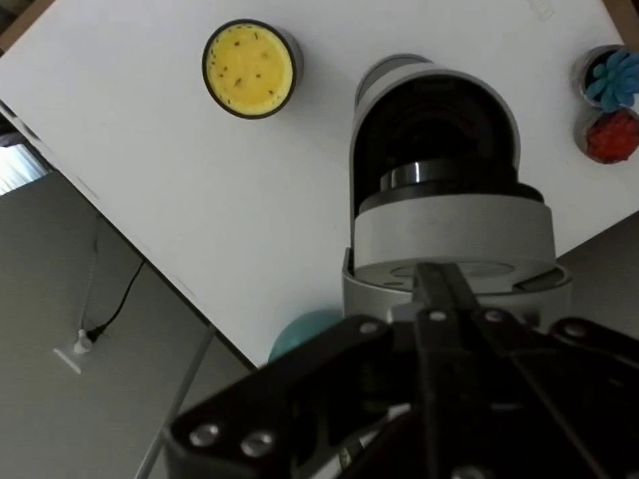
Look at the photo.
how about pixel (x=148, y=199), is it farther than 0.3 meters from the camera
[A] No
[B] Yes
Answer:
B
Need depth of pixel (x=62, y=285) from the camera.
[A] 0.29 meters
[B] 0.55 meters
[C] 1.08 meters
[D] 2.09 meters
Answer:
C
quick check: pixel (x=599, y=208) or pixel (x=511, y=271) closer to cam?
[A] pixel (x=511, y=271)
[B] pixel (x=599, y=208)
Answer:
A
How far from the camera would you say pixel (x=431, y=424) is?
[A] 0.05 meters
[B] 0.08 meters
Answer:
B
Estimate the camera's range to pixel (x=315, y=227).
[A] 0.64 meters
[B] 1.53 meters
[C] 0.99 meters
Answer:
A
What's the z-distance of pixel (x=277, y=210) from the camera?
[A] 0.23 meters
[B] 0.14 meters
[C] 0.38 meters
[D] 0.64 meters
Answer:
D
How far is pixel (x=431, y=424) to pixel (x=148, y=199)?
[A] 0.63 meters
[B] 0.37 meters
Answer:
A
